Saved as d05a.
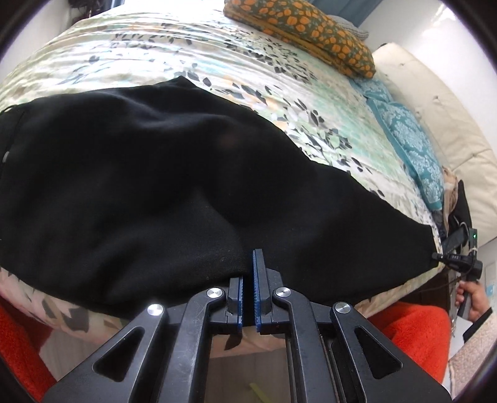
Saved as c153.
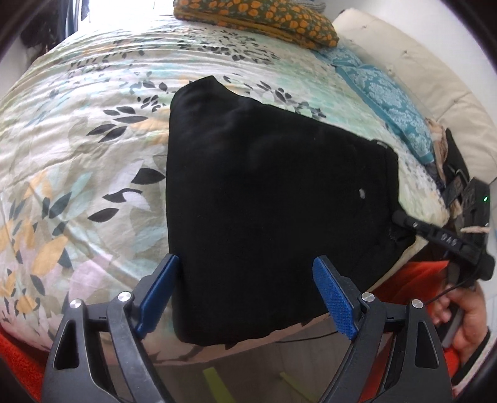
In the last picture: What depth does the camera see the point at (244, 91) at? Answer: Roughly 325 mm.
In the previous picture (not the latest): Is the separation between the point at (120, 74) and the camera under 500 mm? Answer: Yes.
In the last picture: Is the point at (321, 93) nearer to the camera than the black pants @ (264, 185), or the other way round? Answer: The black pants @ (264, 185) sits closer.
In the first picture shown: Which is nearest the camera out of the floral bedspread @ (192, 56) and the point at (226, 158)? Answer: Looks like the point at (226, 158).
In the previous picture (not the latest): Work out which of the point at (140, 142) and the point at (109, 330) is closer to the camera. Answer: That's the point at (109, 330).
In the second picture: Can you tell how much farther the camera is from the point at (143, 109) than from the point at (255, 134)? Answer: The point at (143, 109) sits 42 mm further back.
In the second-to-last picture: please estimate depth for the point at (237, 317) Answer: It's 67 mm away.
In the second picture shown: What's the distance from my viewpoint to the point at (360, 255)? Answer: About 174 mm from the camera.
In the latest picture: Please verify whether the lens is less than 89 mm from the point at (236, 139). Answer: No.
